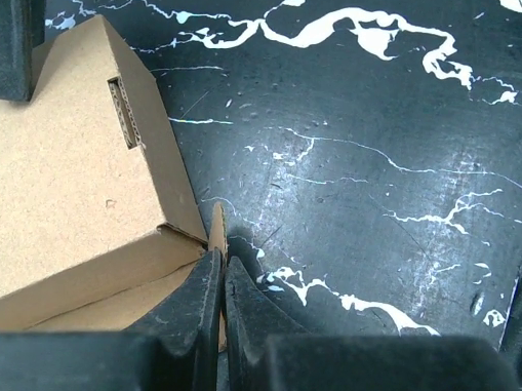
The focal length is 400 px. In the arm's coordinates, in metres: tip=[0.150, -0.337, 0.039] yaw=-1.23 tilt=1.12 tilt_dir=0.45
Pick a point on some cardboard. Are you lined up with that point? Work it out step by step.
Cardboard: at (51, 204)
Spot straight below the gripper: (236, 272)
Offset right in the picture ≈ -0.056 m
Offset up in the picture ≈ 0.020 m
Picture right, in the arm's axes = (cos(yaw), sin(yaw)) = (cos(-1.23), sin(-1.23)) = (0.334, -0.942)
Picture up, in the arm's axes = (-sin(yaw), cos(yaw)) = (0.942, 0.334)
Move = offset right × picture right + offset up × picture up = -0.056 × (0.334, -0.942) + 0.020 × (0.942, 0.334) = (0.000, 0.059) m
Goal = tip + move = (0.150, -0.337) + (0.000, 0.059) = (0.150, -0.278) m
Length of the move = √(0.000² + 0.059²) = 0.059 m
Lined up (within 0.02 m)? 0.059 ≥ 0.02, so no
